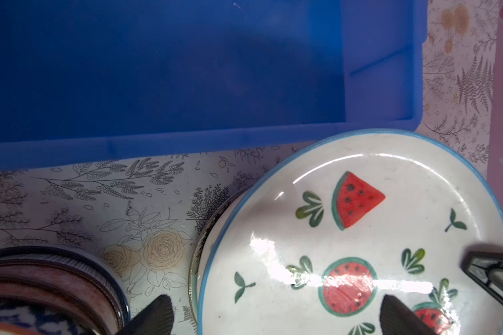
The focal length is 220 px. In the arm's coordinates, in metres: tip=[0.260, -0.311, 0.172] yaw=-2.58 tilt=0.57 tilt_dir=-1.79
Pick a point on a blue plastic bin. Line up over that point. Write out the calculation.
Blue plastic bin: at (175, 148)
Going straight down, the gripper lands at: (246, 269)
Gap right in the image ≈ -0.036 m
Gap up in the image ≈ 0.067 m
Image right, in the arm's axes = (cos(yaw), sin(yaw)) = (cos(-2.58), sin(-2.58)) = (-0.846, -0.533)
Image up, in the arm's axes = (-sin(yaw), cos(yaw)) = (0.533, -0.846)
Move = gap right × image right + gap up × image up = -0.036 × (-0.846, -0.533) + 0.067 × (0.533, -0.846) = (0.066, -0.037) m
Goal = tip + move = (0.260, -0.311) + (0.066, -0.037) = (0.326, -0.348) m
Distance to move = √(0.066² + (-0.037)²) = 0.076 m
Lined up already (within 0.02 m)? 0.076 ≥ 0.02, so no
